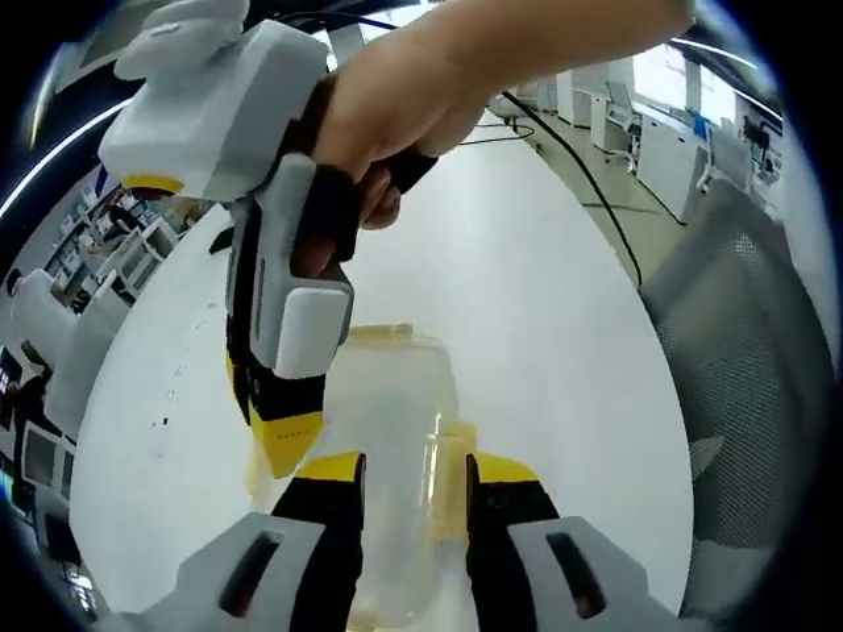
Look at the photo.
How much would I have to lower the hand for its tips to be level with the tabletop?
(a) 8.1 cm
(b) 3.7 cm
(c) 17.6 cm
(a) 8.1 cm

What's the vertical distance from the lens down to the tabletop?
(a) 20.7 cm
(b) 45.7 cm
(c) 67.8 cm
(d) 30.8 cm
(a) 20.7 cm

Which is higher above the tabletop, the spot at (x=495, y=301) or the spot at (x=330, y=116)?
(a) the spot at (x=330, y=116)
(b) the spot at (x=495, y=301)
(a) the spot at (x=330, y=116)

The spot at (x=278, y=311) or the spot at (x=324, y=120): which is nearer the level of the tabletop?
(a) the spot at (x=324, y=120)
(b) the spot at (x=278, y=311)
(b) the spot at (x=278, y=311)

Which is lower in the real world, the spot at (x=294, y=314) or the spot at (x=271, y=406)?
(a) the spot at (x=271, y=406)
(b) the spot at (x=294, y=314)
(a) the spot at (x=271, y=406)

